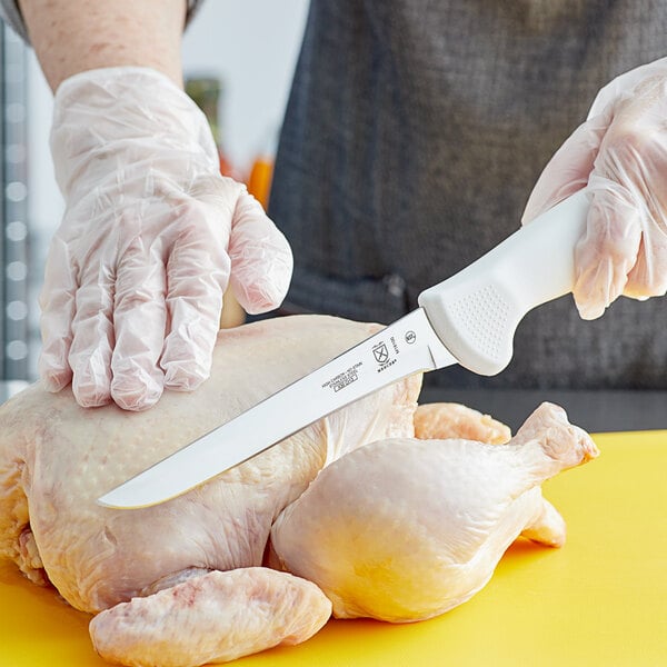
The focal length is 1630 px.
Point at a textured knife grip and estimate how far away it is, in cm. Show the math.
Pixel: (506, 288)
Opposite edges: (448, 348), (586, 192)
Size in pixels = √((586 − 448)² + (348 − 192)²) = 208 px
Real size ≈ 9.3 cm
Distance = focal length × real size ÷ size in pixels = 1630 × 9.3 ÷ 208 = 72.9 cm
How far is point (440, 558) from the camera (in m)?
0.700
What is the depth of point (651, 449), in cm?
92.7
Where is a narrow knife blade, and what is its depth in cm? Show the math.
Pixel: (291, 411)
Opposite edges: (105, 505), (435, 335)
Size in pixels = √((435 − 105)² + (505 − 335)²) = 371 px
Real size ≈ 16.2 cm
Distance = focal length × real size ÷ size in pixels = 1630 × 16.2 ÷ 371 = 71.2 cm
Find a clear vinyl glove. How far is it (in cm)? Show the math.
Pixel: (146, 244)
Opposite edges: (142, 70), (146, 407)
Size in pixels = √((146 − 142)² + (407 − 70)²) = 337 px
Real size ≈ 16.5 cm
Distance = focal length × real size ÷ size in pixels = 1630 × 16.5 ÷ 337 = 79.8 cm
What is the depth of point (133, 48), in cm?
93.6
